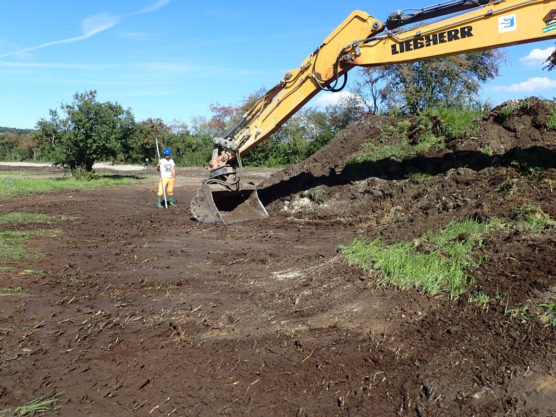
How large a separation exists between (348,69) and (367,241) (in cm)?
339

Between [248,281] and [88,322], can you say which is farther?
[248,281]

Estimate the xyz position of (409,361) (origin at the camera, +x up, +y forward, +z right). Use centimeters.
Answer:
(-125, 376, 108)

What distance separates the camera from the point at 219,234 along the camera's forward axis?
893cm

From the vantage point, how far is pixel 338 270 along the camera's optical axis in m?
5.90

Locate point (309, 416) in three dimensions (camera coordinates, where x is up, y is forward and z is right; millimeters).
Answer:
(-1452, 3201, 222)

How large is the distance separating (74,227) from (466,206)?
25.1ft

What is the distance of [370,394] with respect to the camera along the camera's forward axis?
11.2ft

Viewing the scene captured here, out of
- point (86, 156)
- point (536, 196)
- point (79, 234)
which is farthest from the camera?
point (86, 156)

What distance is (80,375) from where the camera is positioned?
367 cm

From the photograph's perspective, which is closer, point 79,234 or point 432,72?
point 79,234

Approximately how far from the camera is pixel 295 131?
30995 millimetres

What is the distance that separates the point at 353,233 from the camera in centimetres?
841

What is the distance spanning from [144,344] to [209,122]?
3874 centimetres

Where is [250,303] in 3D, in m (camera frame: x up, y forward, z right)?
(-1.09, 5.25, -0.32)

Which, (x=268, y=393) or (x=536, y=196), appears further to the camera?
(x=536, y=196)

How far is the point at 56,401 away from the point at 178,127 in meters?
43.5

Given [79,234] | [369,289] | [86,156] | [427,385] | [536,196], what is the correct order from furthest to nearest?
1. [86,156]
2. [79,234]
3. [536,196]
4. [369,289]
5. [427,385]

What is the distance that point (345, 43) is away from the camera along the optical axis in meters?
8.29

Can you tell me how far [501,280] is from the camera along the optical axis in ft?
14.4

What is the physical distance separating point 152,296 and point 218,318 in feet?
3.65

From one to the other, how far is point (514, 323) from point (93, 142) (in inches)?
780

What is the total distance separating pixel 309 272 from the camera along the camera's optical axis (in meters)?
6.10
